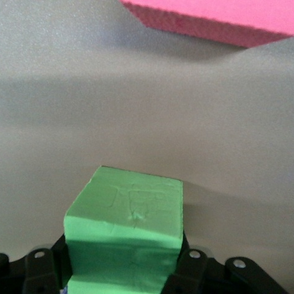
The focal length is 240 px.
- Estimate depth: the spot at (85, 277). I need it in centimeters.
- approximately 12.6 centimeters
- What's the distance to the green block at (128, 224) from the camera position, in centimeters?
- approximately 11.6 centimeters
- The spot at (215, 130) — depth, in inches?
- approximately 5.8 inches
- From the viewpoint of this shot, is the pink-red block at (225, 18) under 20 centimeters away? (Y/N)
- Y
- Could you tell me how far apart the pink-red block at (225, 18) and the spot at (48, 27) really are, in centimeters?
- approximately 11.2 centimeters
